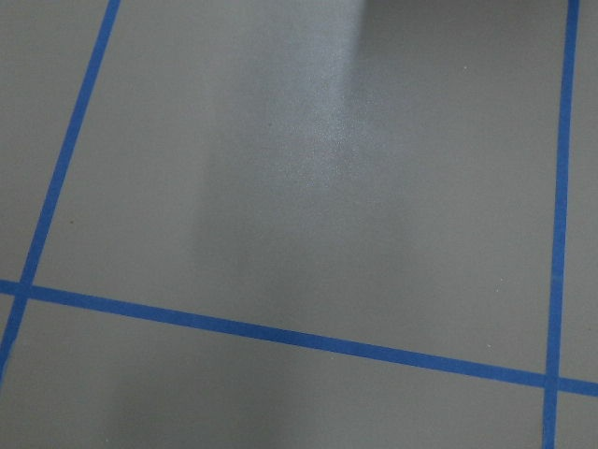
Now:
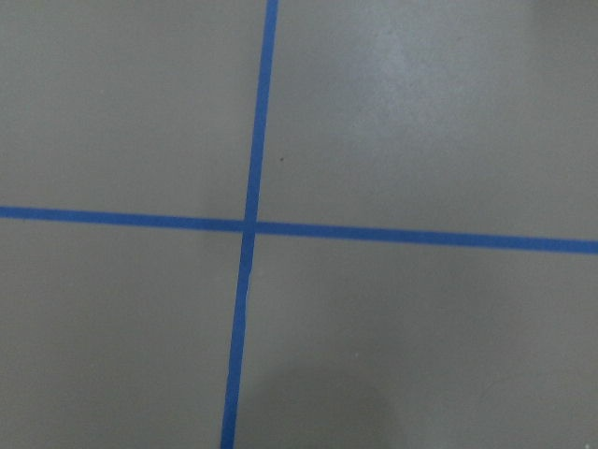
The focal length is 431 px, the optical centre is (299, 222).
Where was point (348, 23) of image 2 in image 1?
[147, 129]
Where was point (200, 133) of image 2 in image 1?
out of view
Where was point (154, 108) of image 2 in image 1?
out of view
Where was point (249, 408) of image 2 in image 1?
out of view
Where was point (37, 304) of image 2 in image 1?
out of view
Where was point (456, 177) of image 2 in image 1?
[224, 297]
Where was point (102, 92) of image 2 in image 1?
out of view
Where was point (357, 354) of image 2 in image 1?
out of view
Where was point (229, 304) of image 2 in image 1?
out of view
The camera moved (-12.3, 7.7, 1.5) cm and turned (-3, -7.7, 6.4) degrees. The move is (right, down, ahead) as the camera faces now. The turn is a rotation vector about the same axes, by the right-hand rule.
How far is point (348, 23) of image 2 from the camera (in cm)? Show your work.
In image 1: (147, 129)
Lens distortion: small
Corrected for the turn = (147, 129) rotated by (3, 7.7, -6.4) degrees = (198, 123)
Disparity in x = 198 - 348 = -150 px
Pixels from centre = 198 - 299 = -101 px
Depth = (focal length × move right - pixels from centre × move ahead) / disparity = (431 × (-12.3) - (-101) × 1.5) / (-150) = (-5301.3 - (-151.5)) / (-150) = -5149.8 / (-150) = 34.3 cm
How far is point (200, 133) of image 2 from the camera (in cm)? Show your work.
In image 1: out of view, so can't triangulate
Depth ≈ 34.7 cm
